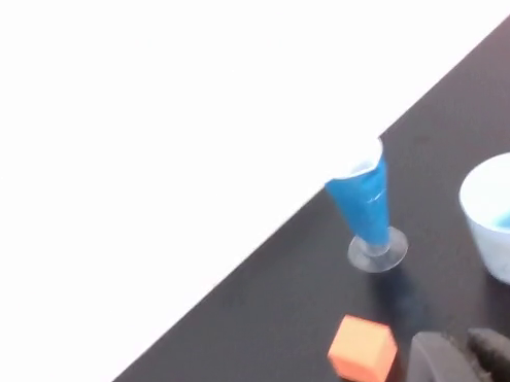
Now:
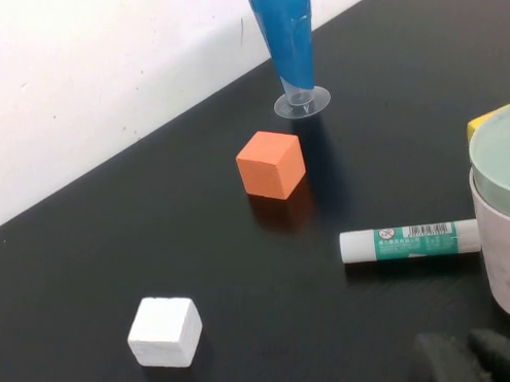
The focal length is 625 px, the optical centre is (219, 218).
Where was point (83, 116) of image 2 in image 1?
[164, 284]
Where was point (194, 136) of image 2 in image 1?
[271, 285]
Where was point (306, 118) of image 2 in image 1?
[386, 272]
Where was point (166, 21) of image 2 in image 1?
[234, 180]
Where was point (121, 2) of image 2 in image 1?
[192, 179]
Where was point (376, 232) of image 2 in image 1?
out of view
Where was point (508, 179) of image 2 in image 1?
out of view
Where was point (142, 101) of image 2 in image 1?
[216, 253]
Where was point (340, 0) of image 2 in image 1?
[397, 101]
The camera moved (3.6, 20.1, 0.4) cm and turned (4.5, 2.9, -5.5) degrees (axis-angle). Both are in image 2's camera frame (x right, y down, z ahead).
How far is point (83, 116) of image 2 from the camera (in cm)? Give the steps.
In image 1: (164, 284)
Lens distortion: small
With the camera's turn undone = (164, 284) rotated by (-4.5, -2.9, 5.5) degrees = (123, 327)
Disparity in y = 327 - 116 = 211 px
Pixels from centre = 327 - 218 = 109 px
Depth = (focal length · move down - pixels from centre · move ahead) / disparity = (625 · 20.1 - 109 · 0.4) / 211 = (12562.5 - 43.6) / 211 = 12518.9 / 211 = 59.3 cm
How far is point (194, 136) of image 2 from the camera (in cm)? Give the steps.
In image 1: (271, 285)
Lens distortion: small
With the camera's turn undone = (271, 285) rotated by (-4.5, -2.9, 5.5) degrees = (231, 338)
Disparity in y = 338 - 136 = 202 px
Pixels from centre = 338 - 218 = 120 px
Depth = (focal length · move down - pixels from centre · move ahead) / disparity = (625 · 20.1 - 120 · 0.4) / 202 = (12562.5 - 48) / 202 = 12514.5 / 202 = 62.0 cm
